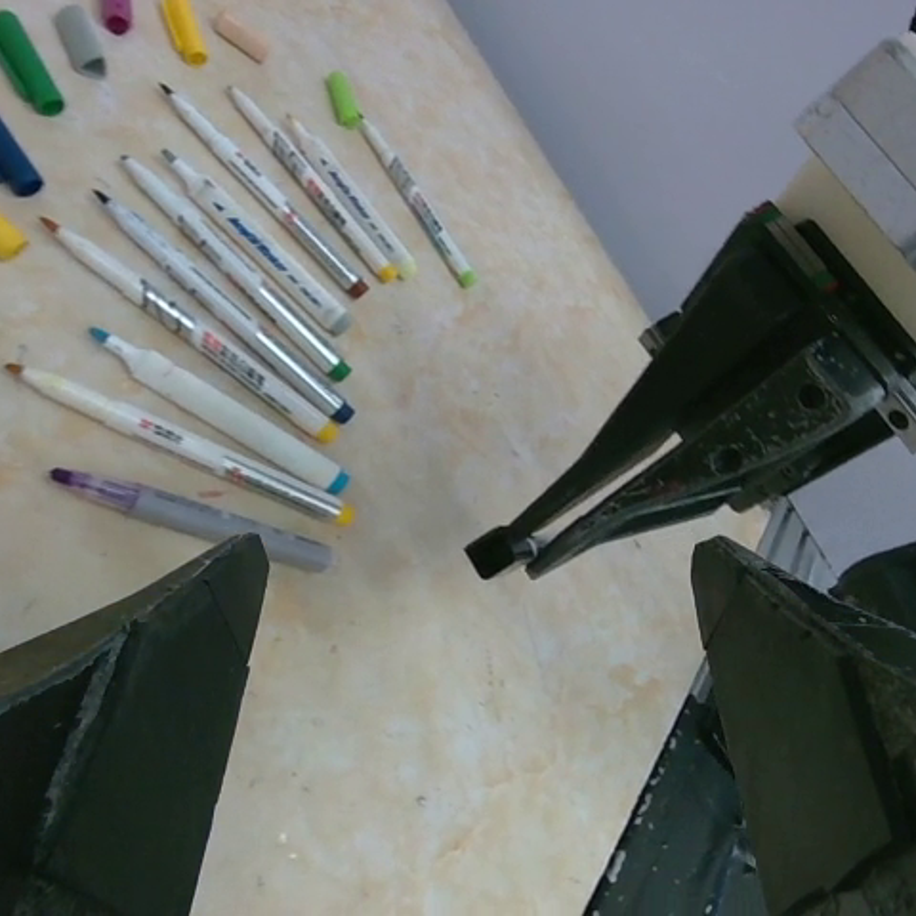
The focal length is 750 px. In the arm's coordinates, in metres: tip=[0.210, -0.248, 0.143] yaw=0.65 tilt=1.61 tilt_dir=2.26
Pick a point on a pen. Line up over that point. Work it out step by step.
Pen: pixel (124, 418)
Going straight down, the gripper lands at: (183, 747)
Offset right in the picture ≈ -0.056 m
Offset up in the picture ≈ 0.092 m
Picture right, in the arm's axes = (cos(yaw), sin(yaw)) = (cos(0.65), sin(0.65)) = (0.796, 0.605)
Picture up, in the arm's axes = (-sin(yaw), cos(yaw)) = (-0.605, 0.796)
Move = offset right * picture right + offset up * picture up = -0.056 * (0.796, 0.605) + 0.092 * (-0.605, 0.796) = (-0.100, 0.039) m
Goal = tip + move = (0.210, -0.248) + (-0.100, 0.039) = (0.110, -0.209) m
Distance to move = sqrt((-0.100)^2 + 0.039^2) = 0.107 m
Lined up before the move (within 0.02 m)? 0.107 >= 0.02, so no
